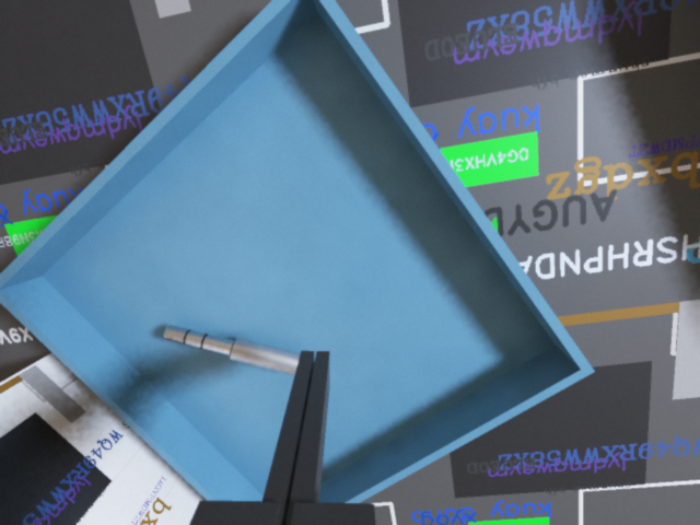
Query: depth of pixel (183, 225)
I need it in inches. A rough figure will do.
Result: 6 inches
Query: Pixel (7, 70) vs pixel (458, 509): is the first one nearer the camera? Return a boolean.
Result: true
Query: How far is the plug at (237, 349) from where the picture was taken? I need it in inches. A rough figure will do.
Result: 6 inches
